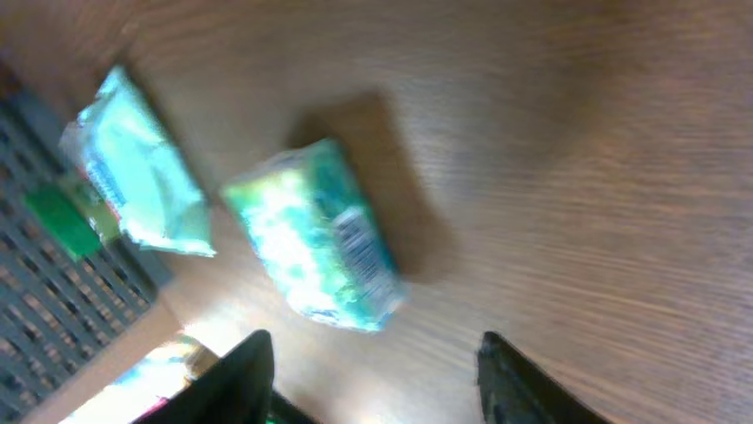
I need the offset from my fingertips to the teal tissue packet at (297,201) along my own left/right, up/down and forward/back axes. Give it in inches.
left: 1.0 inches; up: 0.8 inches; forward: 1.9 inches
